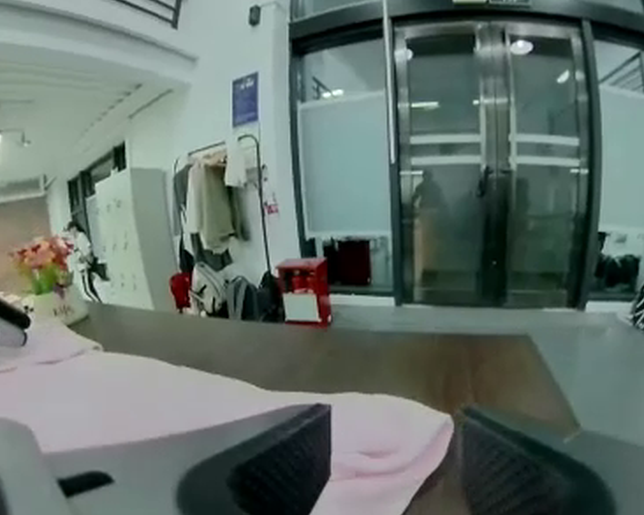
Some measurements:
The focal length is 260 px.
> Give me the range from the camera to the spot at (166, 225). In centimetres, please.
~296.1 centimetres
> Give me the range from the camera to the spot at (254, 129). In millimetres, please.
~2258 millimetres
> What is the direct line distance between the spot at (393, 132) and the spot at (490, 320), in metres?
~1.697 metres
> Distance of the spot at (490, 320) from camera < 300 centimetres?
yes
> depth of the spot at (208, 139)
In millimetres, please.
~2503 millimetres
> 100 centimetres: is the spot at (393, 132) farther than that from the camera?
yes
